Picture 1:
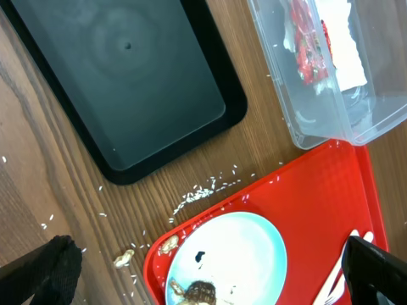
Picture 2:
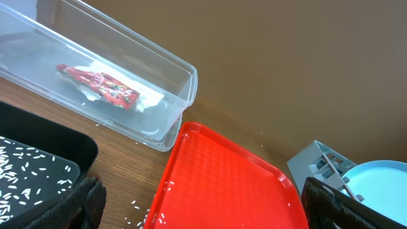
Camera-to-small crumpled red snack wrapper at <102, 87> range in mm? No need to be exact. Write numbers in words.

three hundred twenty-three millimetres

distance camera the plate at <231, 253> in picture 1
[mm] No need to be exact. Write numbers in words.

three hundred eighty-three millimetres

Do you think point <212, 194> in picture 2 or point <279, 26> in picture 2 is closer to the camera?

point <212, 194> in picture 2

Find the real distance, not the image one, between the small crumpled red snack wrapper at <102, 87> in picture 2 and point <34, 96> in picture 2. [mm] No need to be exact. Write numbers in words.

ninety-four millimetres

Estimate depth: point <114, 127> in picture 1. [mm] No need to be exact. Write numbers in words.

three hundred eighteen millimetres

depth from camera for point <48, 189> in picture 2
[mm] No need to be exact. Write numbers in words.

two hundred sixteen millimetres

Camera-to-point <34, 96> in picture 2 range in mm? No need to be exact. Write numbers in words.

three hundred one millimetres

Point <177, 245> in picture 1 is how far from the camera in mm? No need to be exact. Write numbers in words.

three hundred fifty-five millimetres

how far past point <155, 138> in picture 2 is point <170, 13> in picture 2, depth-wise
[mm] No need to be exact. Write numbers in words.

one hundred sixty-six millimetres

